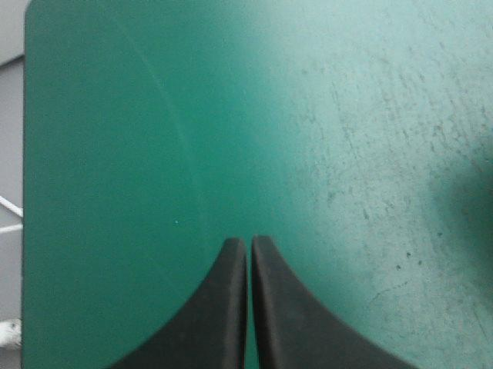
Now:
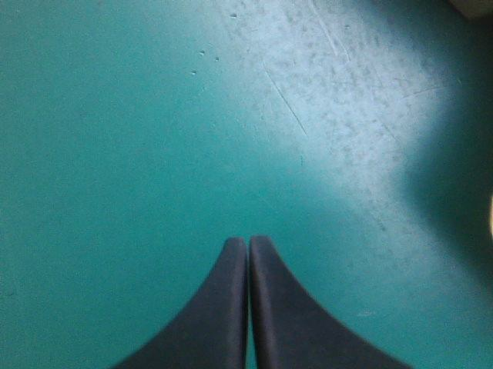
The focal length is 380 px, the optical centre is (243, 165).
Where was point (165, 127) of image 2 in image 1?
[376, 300]
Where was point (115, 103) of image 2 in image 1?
[337, 268]
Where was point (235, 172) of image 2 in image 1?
[433, 357]
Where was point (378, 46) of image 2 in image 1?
out of view
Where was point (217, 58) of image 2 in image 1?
[431, 259]
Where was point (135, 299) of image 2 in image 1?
out of view
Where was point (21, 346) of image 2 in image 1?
out of view
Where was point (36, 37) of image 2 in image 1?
[284, 201]
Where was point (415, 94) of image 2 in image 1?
out of view
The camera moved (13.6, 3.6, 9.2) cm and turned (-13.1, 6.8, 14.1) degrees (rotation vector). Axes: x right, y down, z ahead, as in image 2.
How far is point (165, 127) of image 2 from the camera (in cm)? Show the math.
Match in image 1: (376, 300)
Lens distortion: small
Corrected for the turn = (376, 300) rotated by (13.1, -6.8, -14.1) degrees = (339, 178)
Parallax in x = 339 - 165 = 174 px
Pixels from centre = 339 - 243 = 96 px
Depth = (focal length * move right - pixels from centre * move ahead) / parallax = (380 * 13.6 - 96 * 9.2) / 174 = (5168 - 883.2) / 174 = 4284.8 / 174 = 24.6 cm
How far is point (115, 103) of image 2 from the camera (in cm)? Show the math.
Match in image 1: (337, 268)
Lens distortion: small
Corrected for the turn = (337, 268) rotated by (13.1, -6.8, -14.1) degrees = (299, 159)
Parallax in x = 299 - 115 = 184 px
Pixels from centre = 299 - 243 = 56 px
Depth = (focal length * move right - pixels from centre * move ahead) / parallax = (380 * 13.6 - 56 * 9.2) / 184 = (5168 - 515.2) / 184 = 4652.8 / 184 = 25.3 cm
